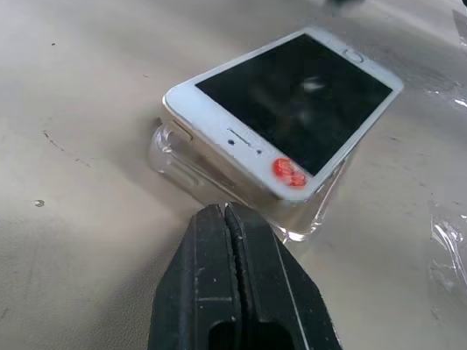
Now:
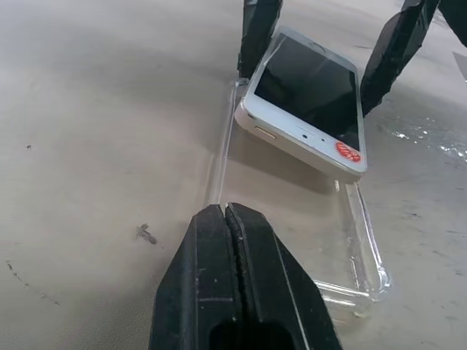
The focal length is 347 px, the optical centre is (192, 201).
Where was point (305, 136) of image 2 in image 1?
moved
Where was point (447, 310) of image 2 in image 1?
[407, 208]
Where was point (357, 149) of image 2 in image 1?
moved
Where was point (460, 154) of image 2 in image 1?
[444, 98]
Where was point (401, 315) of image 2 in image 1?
[371, 206]
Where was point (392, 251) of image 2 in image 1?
[370, 162]
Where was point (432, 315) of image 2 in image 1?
[395, 209]
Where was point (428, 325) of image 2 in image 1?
[391, 215]
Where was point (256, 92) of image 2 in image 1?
moved
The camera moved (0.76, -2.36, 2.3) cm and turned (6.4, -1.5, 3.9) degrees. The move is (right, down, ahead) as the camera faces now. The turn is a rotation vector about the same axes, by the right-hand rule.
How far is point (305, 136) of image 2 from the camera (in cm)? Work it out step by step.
Same point in image 1: it moved, so can't triangulate
Depth ≈ 13.2 cm
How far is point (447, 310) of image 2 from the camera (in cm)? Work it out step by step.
Same point in image 1: (407, 208)
Lens distortion: too large to triangulate
Depth ≈ 11.0 cm
